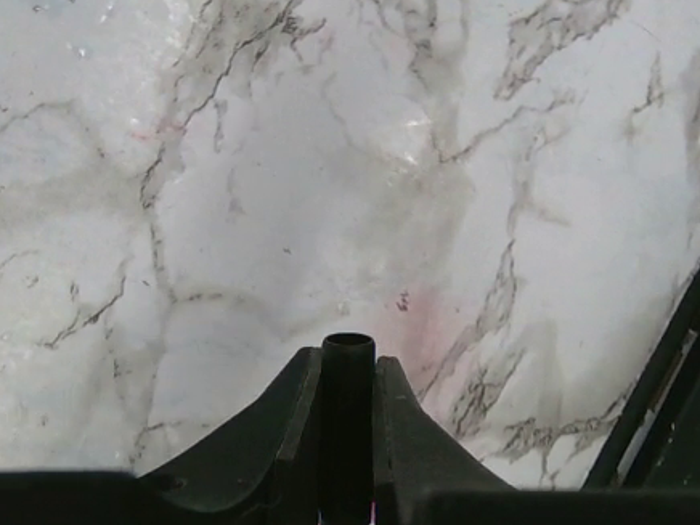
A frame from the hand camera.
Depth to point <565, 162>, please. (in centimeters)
It's roughly 23 cm from the lens.
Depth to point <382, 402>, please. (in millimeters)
110 mm from the camera.
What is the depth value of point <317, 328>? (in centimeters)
Maybe 21 cm.
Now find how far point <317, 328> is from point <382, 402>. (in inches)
Estimated: 4 in.
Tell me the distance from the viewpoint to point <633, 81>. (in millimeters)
That's 242 mm.
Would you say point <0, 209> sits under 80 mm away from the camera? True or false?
False
